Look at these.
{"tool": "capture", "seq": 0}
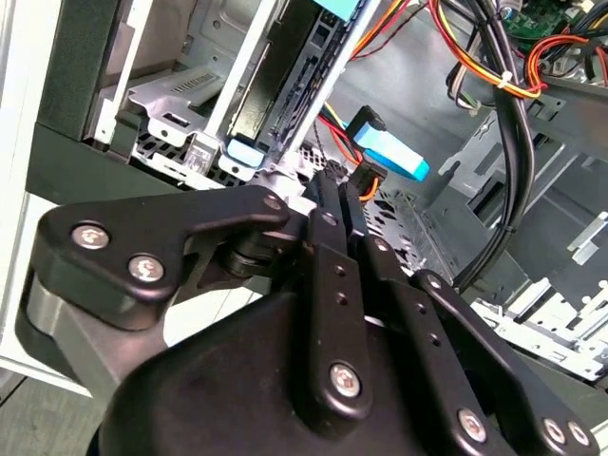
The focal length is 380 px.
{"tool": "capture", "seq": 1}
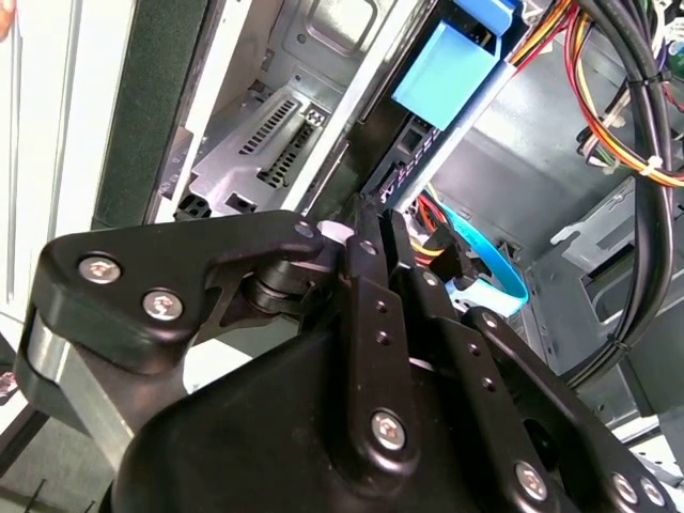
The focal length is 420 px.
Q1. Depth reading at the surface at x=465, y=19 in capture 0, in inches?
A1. 11.0

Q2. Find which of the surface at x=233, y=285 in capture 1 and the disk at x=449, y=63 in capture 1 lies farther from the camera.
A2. disk at x=449, y=63 in capture 1

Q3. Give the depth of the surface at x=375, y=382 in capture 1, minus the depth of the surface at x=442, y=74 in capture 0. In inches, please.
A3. -9.2

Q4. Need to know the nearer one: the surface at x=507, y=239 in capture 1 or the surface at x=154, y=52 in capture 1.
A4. surface at x=154, y=52 in capture 1

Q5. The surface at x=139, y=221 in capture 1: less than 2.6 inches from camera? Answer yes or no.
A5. No.

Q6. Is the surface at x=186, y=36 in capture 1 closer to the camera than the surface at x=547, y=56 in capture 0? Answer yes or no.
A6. Yes.

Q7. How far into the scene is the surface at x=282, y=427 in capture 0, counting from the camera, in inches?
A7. 2.3

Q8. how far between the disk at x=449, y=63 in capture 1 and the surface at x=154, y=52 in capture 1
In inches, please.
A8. 3.4

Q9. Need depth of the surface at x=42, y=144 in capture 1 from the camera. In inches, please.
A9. 14.2

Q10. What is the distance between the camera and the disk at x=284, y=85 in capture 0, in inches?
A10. 6.6

